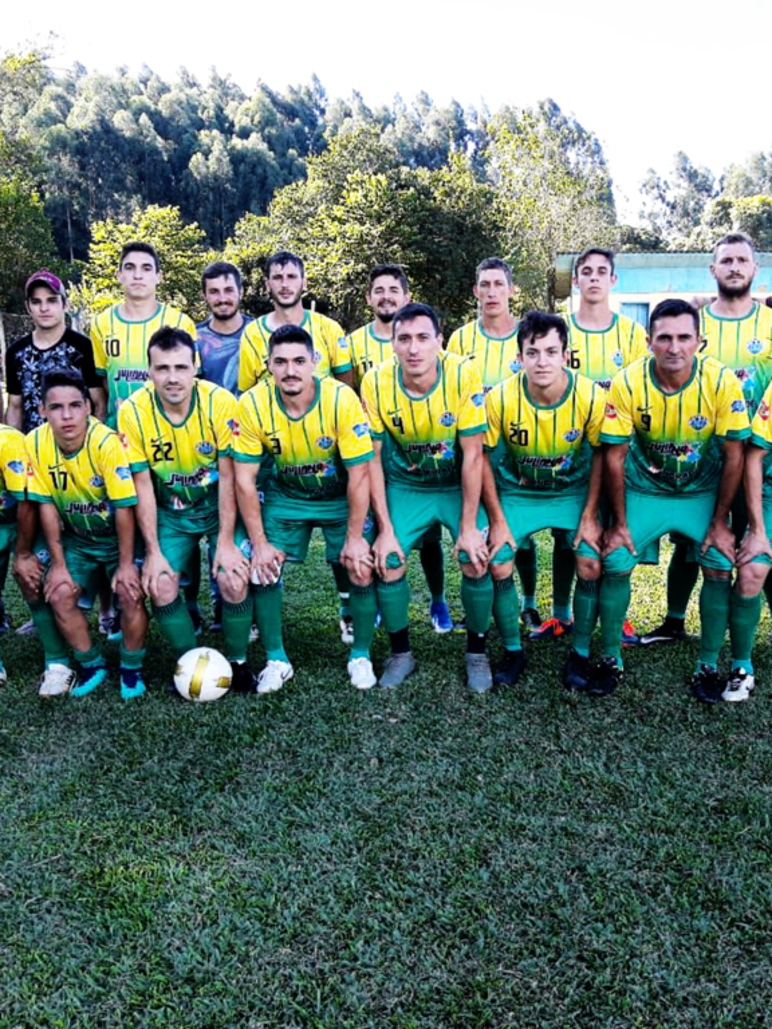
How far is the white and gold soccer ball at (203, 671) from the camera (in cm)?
432.4
